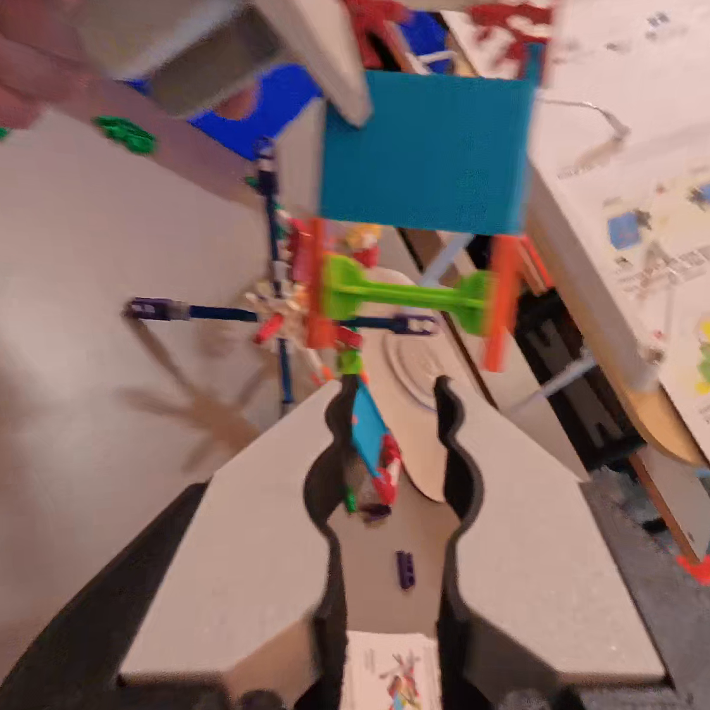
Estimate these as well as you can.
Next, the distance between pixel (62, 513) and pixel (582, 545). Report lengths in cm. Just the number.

20.0

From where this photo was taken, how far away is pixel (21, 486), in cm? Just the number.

19.9

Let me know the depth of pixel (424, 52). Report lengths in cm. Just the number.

231.8

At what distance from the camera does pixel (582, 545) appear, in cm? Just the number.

7.4

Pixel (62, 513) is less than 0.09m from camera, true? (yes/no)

No

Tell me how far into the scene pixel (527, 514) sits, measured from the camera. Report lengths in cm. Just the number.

8.1

